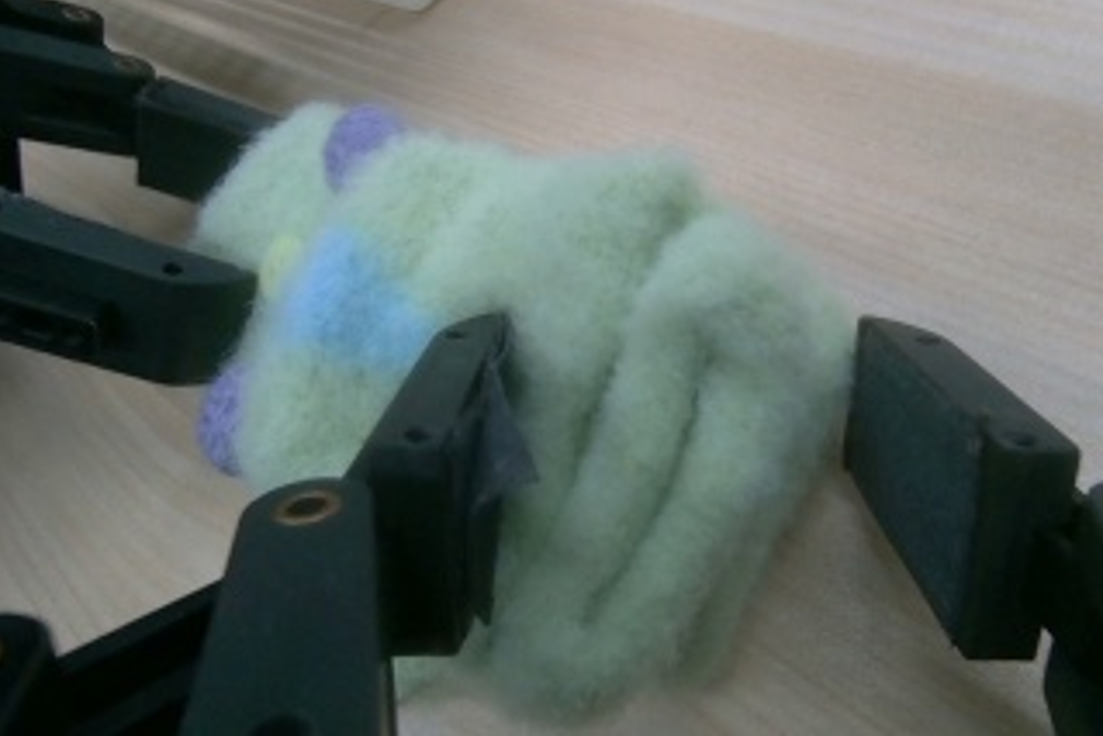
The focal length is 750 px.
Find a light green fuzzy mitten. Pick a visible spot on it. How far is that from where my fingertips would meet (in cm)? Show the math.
Where the fingertips would meet: at (673, 364), depth ≈ 11.2 cm
Light green fuzzy mitten: at (679, 329), depth ≈ 8.8 cm
Ahead = object depth − fingertip depth = 8.8 − 11.2 = -2.4 cm
Right of the fingertips ≈ -0.1 cm
Down from the fingertips ≈ -0.5 cm
Straight-line distance = √(ahead² + right² + down²) = √((-2.4)² + (-0.1)² + (-0.5)²) = 2.5 cm
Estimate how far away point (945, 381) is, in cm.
7.6
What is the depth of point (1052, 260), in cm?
11.8
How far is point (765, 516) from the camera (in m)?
0.099
